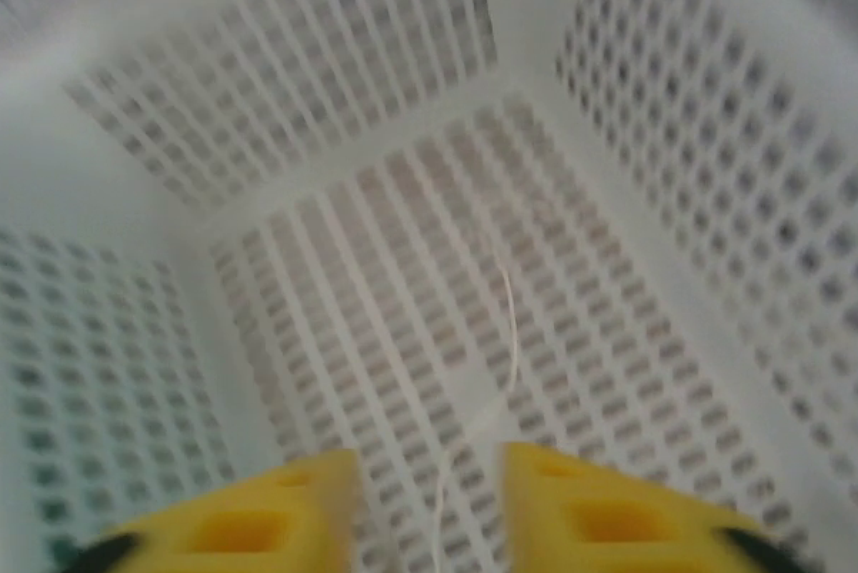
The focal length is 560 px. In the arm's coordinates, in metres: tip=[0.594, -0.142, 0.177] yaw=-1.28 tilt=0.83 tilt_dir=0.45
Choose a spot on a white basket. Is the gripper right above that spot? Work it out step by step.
White basket: at (246, 192)
Going straight down, the gripper lands at: (489, 476)
Offset right in the picture ~ -0.105 m
Offset up in the picture ~ 0.127 m
Picture right, in the arm's axes = (cos(yaw), sin(yaw)) = (cos(-1.28), sin(-1.28)) = (0.287, -0.958)
Picture up, in the arm's axes = (-sin(yaw), cos(yaw)) = (0.958, 0.287)
Move = offset right * picture right + offset up * picture up = -0.105 * (0.287, -0.958) + 0.127 * (0.958, 0.287) = (0.092, 0.137) m
New position = tip + move = (0.594, -0.142) + (0.092, 0.137) = (0.686, -0.005) m
Length of the move = sqrt(0.092**2 + 0.137**2) = 0.165 m
Lined up (within 0.02 m)? 0.165 >= 0.02, so no
